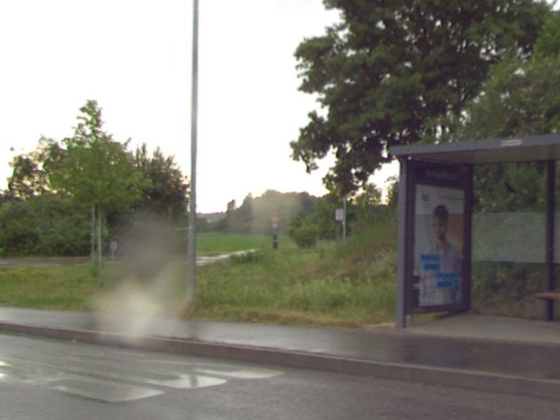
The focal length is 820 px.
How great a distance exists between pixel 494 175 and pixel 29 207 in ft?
157

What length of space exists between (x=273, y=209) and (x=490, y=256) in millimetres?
53786

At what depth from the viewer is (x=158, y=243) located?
2303 inches

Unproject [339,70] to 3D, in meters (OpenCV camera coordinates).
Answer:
(1.50, -3.28, 19.86)

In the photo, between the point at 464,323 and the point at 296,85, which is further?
the point at 296,85

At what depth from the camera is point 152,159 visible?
59.8 metres

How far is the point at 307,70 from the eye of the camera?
2246 cm

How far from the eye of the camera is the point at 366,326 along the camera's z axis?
11.7 meters

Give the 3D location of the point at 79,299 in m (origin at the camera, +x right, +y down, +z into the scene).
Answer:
(-4.70, 2.08, 20.27)

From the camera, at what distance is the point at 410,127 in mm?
20275

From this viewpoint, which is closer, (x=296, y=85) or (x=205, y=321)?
(x=205, y=321)

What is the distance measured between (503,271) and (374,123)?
801 centimetres

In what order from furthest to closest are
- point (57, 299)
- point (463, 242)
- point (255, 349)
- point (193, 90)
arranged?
point (57, 299) → point (193, 90) → point (463, 242) → point (255, 349)

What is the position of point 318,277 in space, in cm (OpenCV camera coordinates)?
(87, 141, 1752)

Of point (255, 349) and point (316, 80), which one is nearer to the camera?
point (255, 349)

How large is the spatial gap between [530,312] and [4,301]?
532 inches

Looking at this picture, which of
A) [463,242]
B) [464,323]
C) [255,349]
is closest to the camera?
[255,349]

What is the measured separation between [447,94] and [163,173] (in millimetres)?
41162

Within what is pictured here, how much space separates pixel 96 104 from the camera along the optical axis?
24577 mm

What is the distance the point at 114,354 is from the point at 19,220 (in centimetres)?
4742

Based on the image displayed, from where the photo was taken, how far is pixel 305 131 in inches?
842

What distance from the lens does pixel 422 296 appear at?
37.8 ft

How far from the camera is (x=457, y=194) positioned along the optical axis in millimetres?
12130
